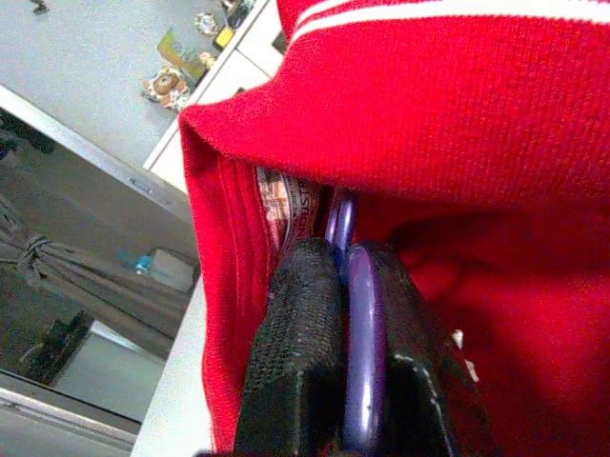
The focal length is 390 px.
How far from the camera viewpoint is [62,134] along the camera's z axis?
1156 mm

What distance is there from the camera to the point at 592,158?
6.4cm

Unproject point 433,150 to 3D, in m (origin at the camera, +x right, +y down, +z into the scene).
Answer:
(0.023, -0.014, 0.070)

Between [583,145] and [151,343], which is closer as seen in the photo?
[583,145]

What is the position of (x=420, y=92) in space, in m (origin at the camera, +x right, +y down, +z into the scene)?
(0.020, -0.025, 0.069)

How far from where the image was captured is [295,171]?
0.088m

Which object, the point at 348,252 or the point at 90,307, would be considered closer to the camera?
the point at 348,252

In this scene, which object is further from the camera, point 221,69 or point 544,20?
point 221,69

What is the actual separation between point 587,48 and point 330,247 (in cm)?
5.9

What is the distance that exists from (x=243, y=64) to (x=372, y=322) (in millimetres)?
999

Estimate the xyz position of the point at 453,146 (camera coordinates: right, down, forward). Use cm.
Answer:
(2.6, -1.5, 6.9)

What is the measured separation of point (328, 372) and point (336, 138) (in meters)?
0.046

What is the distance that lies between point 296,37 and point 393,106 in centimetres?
3.5

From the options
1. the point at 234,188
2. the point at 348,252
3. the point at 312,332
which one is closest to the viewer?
the point at 312,332

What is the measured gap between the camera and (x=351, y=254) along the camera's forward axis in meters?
0.078

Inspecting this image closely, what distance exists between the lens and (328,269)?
77 millimetres

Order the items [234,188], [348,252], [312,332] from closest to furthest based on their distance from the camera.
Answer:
[312,332] < [348,252] < [234,188]

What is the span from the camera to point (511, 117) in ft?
0.212

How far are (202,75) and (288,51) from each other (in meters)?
1.162

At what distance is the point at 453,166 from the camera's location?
0.070 meters

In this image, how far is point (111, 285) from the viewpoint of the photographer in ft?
3.712

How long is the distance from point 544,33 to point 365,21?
0.032 meters

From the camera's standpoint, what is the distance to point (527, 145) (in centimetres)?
6.6
